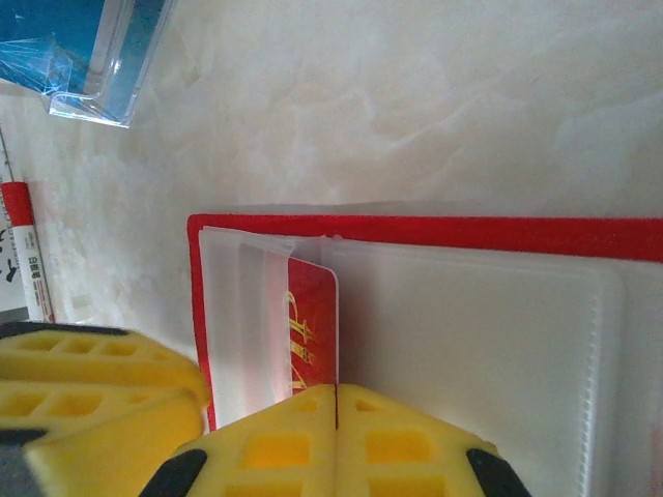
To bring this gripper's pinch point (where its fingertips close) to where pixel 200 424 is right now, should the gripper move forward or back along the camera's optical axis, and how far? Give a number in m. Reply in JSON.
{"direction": "forward", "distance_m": 0.021}

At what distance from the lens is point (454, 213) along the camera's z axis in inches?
3.40

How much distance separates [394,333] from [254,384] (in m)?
0.066

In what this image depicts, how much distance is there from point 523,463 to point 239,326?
0.096m

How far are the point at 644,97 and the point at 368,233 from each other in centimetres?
5.9

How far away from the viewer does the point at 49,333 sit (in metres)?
0.131

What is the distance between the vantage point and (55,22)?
15.0cm

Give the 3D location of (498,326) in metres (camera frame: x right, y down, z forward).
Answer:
(0.033, 0.014, 0.079)

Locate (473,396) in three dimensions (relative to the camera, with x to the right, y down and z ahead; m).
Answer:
(0.030, 0.030, 0.085)

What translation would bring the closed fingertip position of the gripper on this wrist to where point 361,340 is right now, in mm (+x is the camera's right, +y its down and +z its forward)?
(7, -13, 11)

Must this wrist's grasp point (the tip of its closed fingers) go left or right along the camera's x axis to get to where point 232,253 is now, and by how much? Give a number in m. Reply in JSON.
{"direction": "left", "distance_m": 0.035}

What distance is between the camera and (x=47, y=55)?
0.158m

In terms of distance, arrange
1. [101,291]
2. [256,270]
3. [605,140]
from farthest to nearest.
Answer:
[101,291] > [256,270] > [605,140]

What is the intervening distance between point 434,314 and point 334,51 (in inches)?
2.71

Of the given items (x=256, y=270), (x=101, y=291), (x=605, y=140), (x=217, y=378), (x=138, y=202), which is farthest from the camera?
(x=101, y=291)

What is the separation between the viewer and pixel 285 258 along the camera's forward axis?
0.116 metres

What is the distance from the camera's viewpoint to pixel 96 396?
10.4 cm

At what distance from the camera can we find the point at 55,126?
0.270 m

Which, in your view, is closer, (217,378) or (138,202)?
(217,378)

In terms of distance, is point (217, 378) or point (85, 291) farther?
point (85, 291)

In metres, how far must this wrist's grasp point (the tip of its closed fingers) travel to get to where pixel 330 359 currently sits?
0.011

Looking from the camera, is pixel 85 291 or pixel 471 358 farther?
pixel 85 291

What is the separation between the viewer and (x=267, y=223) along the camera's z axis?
12.9 centimetres

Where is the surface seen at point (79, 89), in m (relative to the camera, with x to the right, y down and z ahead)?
(-0.107, -0.069, 0.171)

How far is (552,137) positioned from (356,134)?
0.045 metres

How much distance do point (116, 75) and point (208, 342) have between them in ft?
0.386

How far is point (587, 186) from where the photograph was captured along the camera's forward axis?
0.069 metres
